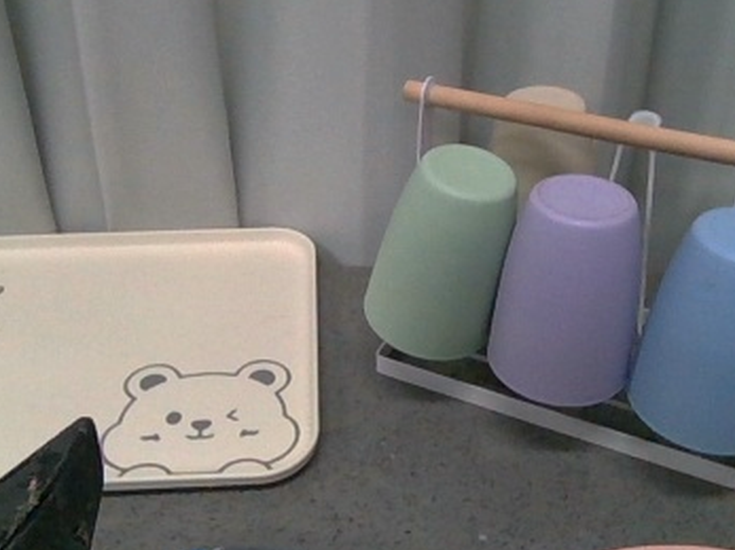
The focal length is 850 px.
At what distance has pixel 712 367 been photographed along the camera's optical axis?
1.308 feet

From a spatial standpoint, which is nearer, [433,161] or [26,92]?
[433,161]

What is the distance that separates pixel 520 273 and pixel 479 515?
132 mm

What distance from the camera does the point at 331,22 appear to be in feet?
1.858

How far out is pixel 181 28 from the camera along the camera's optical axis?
57.2 cm

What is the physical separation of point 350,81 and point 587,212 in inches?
9.49

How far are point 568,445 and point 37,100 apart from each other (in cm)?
44.6

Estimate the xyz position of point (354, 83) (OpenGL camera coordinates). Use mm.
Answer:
(-9, 134, -587)

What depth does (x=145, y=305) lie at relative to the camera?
0.611 metres

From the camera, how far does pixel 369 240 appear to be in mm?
658

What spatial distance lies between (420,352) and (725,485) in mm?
185

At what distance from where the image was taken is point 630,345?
443 millimetres

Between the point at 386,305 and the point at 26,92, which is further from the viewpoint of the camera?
the point at 26,92

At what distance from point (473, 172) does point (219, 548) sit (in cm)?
22.9

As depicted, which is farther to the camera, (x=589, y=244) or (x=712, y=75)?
(x=712, y=75)

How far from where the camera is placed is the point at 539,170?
1.728 feet

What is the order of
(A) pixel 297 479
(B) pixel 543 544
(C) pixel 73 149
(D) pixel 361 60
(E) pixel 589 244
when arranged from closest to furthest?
(E) pixel 589 244 < (B) pixel 543 544 < (A) pixel 297 479 < (D) pixel 361 60 < (C) pixel 73 149

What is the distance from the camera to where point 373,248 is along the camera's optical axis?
658 millimetres

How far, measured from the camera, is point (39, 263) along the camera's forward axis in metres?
0.661

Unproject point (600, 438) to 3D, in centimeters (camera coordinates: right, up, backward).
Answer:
(13.6, -9.6, -49.5)

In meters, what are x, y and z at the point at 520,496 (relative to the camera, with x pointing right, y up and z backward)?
(0.083, -0.121, -0.465)

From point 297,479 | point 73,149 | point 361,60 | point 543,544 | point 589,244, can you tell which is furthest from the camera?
point 73,149

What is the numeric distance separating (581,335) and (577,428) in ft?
0.311
